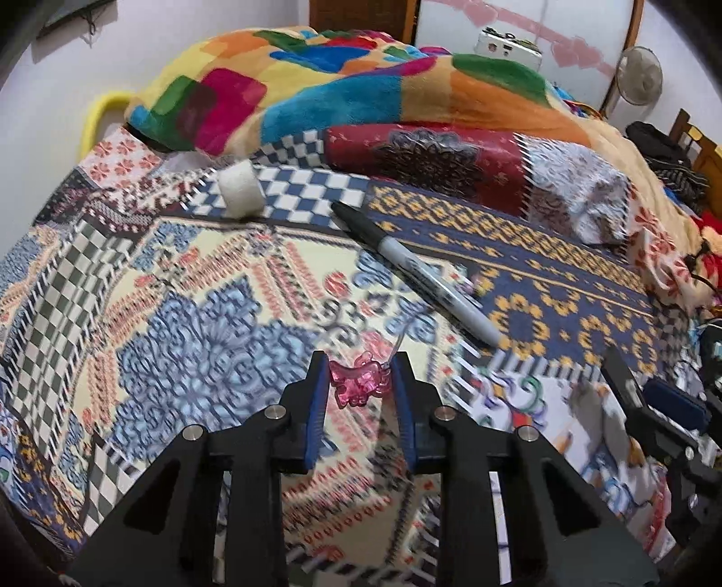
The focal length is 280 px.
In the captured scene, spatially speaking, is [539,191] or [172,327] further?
[539,191]

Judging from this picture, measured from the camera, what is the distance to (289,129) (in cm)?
27.4

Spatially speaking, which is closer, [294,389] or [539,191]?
[294,389]

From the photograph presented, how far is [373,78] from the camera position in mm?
234

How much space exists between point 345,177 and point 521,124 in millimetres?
213

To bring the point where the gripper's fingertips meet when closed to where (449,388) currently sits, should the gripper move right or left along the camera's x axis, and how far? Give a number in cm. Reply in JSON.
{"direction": "right", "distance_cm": 4.2}

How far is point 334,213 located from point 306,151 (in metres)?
0.150

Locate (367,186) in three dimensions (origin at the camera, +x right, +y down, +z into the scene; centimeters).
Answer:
(0.5, -7.7, 19.4)

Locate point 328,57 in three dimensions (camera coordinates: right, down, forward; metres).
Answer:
(-0.057, -0.408, 0.354)

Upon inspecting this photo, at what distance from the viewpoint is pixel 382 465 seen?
0.339ft

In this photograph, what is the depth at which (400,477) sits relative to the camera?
10.1 centimetres

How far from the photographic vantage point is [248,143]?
0.294m

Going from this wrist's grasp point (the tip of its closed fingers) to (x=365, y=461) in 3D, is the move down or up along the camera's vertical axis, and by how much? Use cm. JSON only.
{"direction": "down", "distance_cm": 3.9}

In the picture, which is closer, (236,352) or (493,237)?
(236,352)

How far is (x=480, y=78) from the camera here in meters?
0.224

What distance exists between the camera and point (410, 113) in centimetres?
24.5

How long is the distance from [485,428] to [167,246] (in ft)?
0.715

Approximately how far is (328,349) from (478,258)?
0.357 feet

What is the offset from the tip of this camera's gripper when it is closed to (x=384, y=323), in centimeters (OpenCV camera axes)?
(1.2, -1.8, 0.9)

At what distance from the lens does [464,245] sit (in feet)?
0.561

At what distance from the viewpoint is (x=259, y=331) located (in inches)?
5.29

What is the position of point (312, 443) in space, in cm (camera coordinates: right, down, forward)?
(-1.5, 4.5, 7.3)

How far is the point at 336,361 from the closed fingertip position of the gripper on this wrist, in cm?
1.2

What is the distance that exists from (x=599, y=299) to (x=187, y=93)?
610 millimetres

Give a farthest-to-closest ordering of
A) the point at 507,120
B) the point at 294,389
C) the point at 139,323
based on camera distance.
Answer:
the point at 507,120, the point at 139,323, the point at 294,389

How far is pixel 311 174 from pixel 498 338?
0.569 ft

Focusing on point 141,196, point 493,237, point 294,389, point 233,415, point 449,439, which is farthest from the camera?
point 141,196
